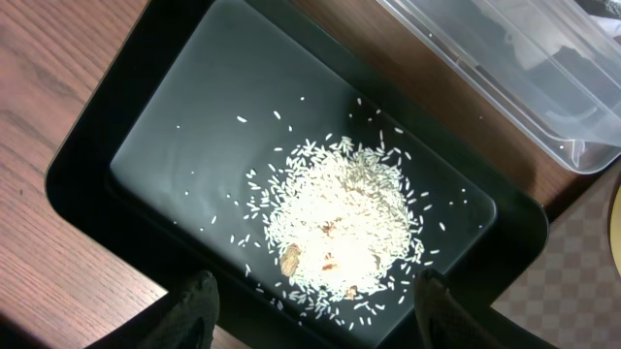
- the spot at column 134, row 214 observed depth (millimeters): 233
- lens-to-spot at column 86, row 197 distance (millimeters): 216
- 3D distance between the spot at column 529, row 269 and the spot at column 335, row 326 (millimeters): 152
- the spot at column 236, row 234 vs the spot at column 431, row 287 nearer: spot at column 431, row 287
